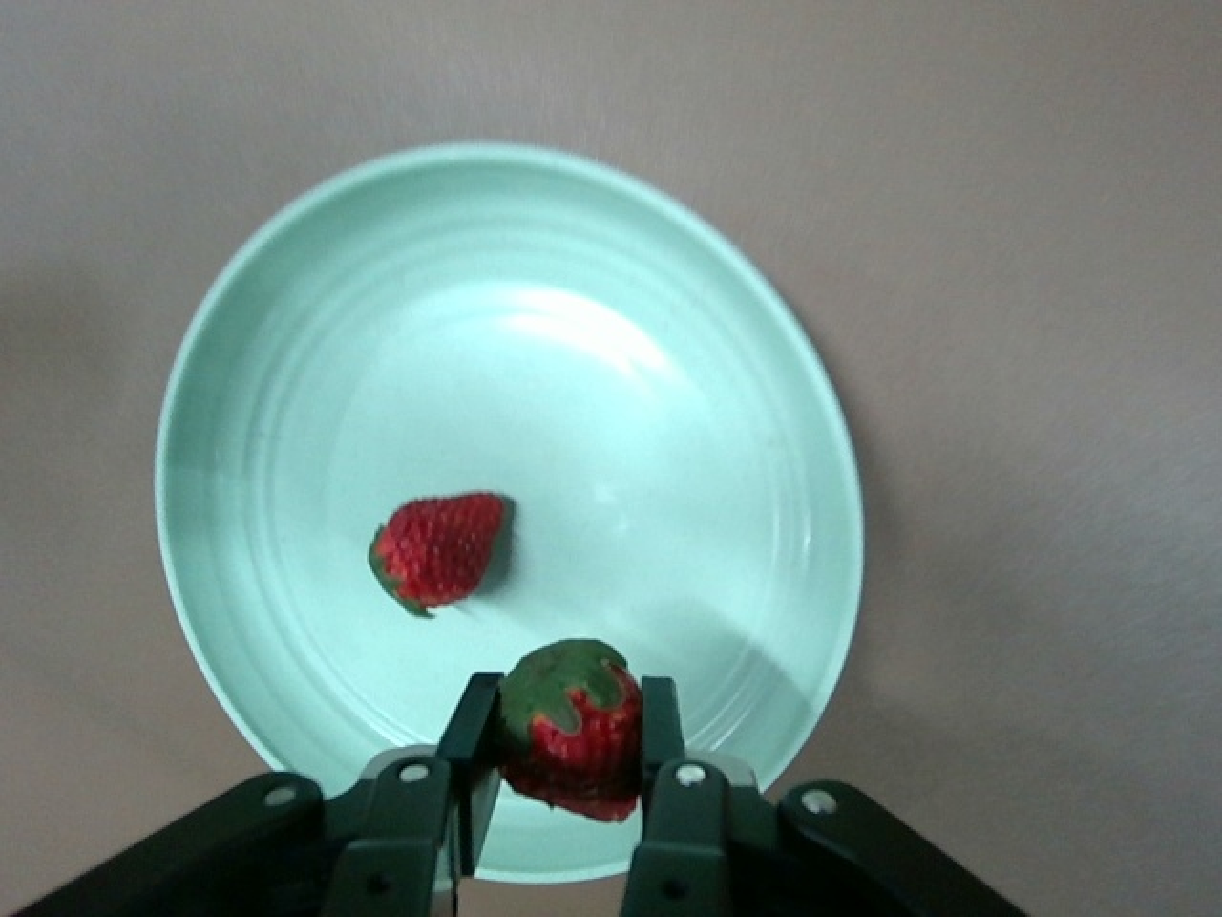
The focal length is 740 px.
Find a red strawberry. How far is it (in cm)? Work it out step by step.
Position in the image: (569, 698)
Endpoints: (570, 640), (570, 809)
Apparent span = 809 - 640 = 169 px
Actual span ≈ 3.1 cm
Distance = focal length × actual span / apparent span = 740 × 3.1 / 169 = 13.6 cm
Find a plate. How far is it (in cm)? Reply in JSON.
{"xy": [468, 316], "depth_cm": 20.6}
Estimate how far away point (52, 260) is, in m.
0.243
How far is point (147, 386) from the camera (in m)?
0.242
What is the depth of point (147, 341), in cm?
23.9
